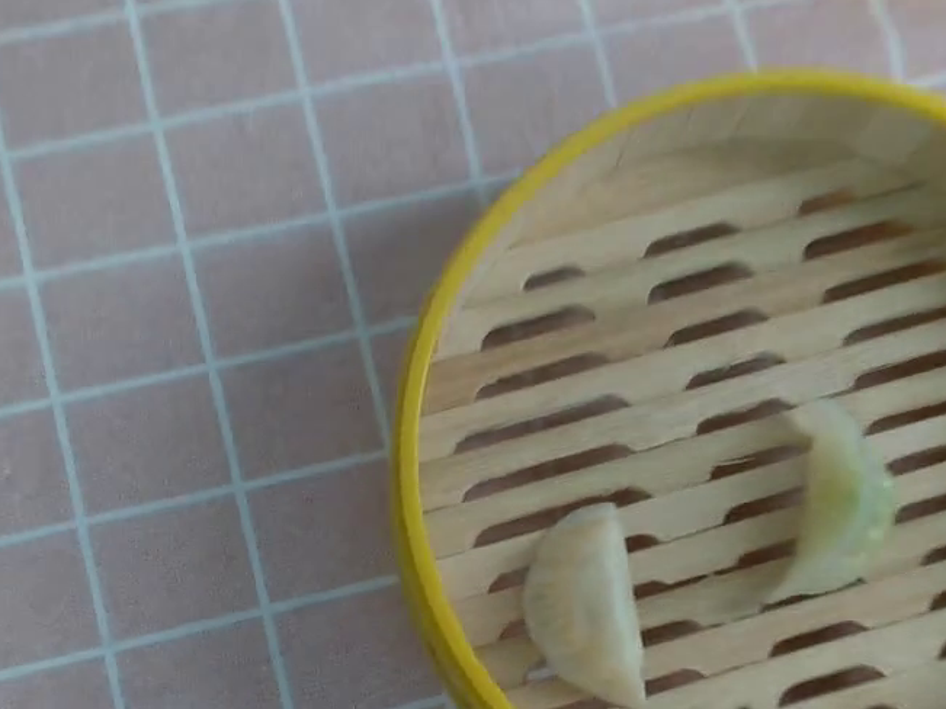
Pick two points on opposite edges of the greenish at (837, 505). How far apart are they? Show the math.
Actual span ≈ 5.2 cm
Edge pixels: (826, 591), (850, 414)
Span in pixels = √((850 − 826)² + (591 − 414)²) = 179 px
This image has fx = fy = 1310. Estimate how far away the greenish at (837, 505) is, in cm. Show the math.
Distance = focal length × actual span ÷ span in pixels = 1310 × 5.2 ÷ 179 = 38.1 cm
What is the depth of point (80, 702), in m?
0.392
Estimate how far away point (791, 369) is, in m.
0.394
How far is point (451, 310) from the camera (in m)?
0.385
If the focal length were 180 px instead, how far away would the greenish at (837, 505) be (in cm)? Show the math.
Distance = focal length × actual span ÷ span in pixels = 180 × 5.2 ÷ 179 = 5.2 cm
